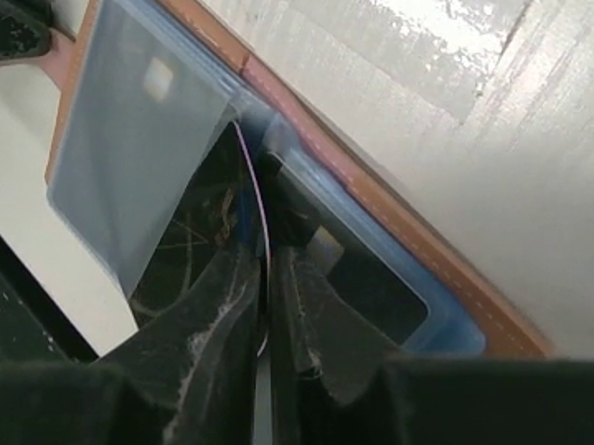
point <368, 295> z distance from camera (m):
0.153
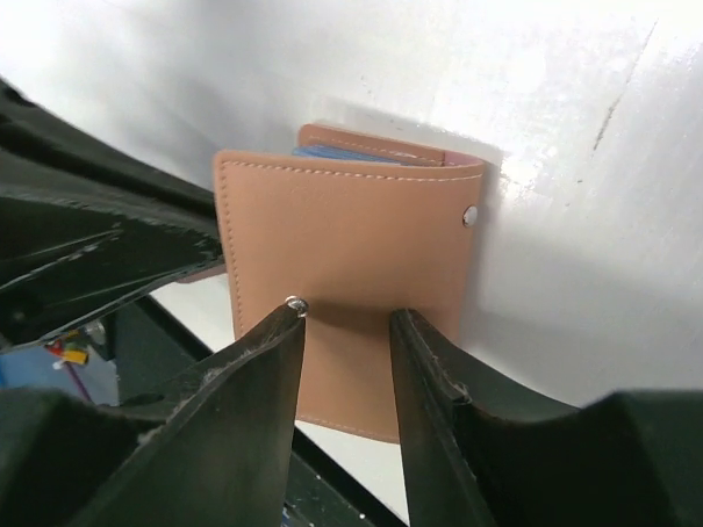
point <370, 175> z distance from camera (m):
0.132
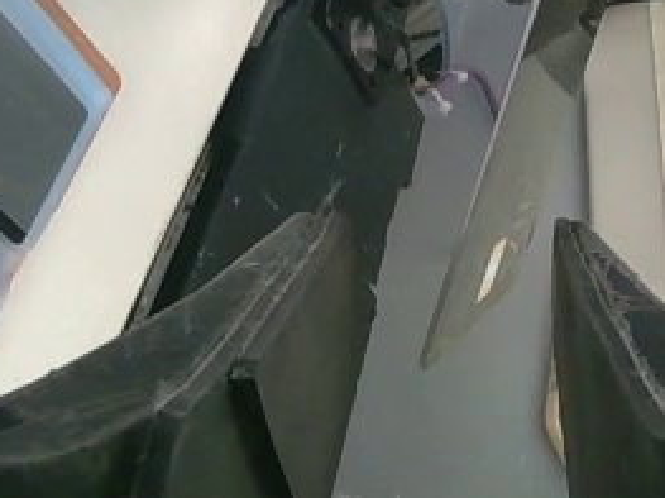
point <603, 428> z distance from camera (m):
0.087
